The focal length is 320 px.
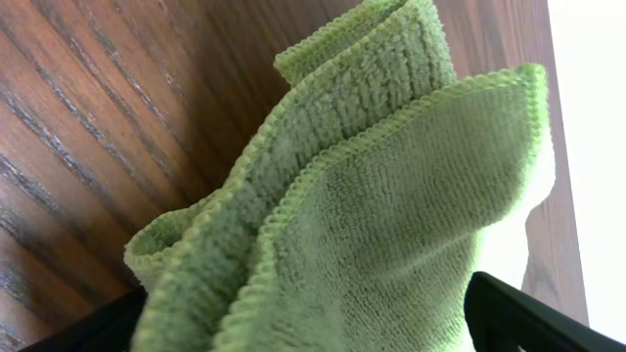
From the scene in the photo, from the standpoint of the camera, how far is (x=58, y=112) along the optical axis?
0.08m

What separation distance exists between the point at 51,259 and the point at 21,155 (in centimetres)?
2.7

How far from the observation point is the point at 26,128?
7.5 cm

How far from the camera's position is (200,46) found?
0.10 m

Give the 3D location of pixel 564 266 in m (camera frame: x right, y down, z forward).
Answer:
(0.252, 0.091, 0.317)

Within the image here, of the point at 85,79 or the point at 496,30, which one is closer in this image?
the point at 85,79

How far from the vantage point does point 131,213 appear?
0.09 metres

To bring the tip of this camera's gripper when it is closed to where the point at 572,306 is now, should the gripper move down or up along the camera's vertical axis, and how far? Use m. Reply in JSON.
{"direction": "down", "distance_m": 0.110}

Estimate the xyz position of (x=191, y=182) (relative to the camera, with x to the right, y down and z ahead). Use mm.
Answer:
(-38, 2, 98)

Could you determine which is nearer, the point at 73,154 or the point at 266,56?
the point at 73,154

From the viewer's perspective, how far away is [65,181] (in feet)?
0.26

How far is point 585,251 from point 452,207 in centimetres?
37.3

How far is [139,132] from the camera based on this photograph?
0.09 meters

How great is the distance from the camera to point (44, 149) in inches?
3.05

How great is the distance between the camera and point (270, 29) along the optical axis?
0.11 meters

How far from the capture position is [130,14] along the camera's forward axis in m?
0.09

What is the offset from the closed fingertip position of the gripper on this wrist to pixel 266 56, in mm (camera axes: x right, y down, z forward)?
(-16, -75, 13)

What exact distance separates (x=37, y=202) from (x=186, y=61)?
0.176 feet

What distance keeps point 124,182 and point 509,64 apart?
230 mm

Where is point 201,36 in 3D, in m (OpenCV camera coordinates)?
(-0.034, -0.042, 0.095)

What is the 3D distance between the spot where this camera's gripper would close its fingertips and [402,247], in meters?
0.03

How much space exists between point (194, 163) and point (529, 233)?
10.60 inches

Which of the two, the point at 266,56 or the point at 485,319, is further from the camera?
the point at 266,56

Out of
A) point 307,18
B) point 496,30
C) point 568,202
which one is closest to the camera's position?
point 307,18

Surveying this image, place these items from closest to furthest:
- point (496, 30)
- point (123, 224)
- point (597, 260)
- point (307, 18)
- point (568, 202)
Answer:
point (123, 224) < point (307, 18) < point (496, 30) < point (568, 202) < point (597, 260)

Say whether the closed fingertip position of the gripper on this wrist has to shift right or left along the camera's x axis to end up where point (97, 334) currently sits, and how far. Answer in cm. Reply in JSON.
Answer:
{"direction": "left", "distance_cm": 4.2}

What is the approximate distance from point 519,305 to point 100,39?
0.12 meters
